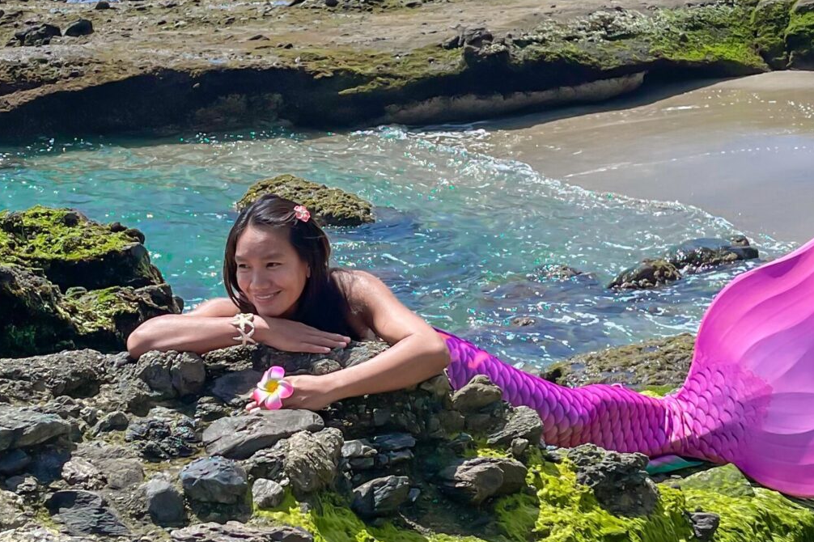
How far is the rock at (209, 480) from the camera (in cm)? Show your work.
Opposite edges: (180, 480), (247, 480)
Actual span: about 15.5 cm
Span in the image = 247 - 180 = 67 px
Focal length: about 1280 px
Distance = focal length * actual span / span in the image = 1280 * 15.5 / 67 = 296.1 cm
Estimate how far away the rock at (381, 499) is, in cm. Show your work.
Opposite edges: (351, 502), (411, 490)
Actual span: about 15.3 cm
Span in the image = sqrt((411 - 351)^2 + (502 - 490)^2) = 61 px
Distance = focal length * actual span / span in the image = 1280 * 15.3 / 61 = 321.0 cm
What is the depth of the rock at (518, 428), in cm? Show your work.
Opposite edges: (486, 438), (541, 438)
Actual span: about 15.4 cm
Span in the image = 541 - 486 = 55 px
Distance = focal length * actual span / span in the image = 1280 * 15.4 / 55 = 358.4 cm
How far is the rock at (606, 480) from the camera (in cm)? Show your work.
Opposite edges: (566, 451), (652, 511)
Actual span: about 28.8 cm
Span in the image = sqrt((652 - 566)^2 + (511 - 451)^2) = 105 px
Distance = focal length * actual span / span in the image = 1280 * 28.8 / 105 = 351.1 cm
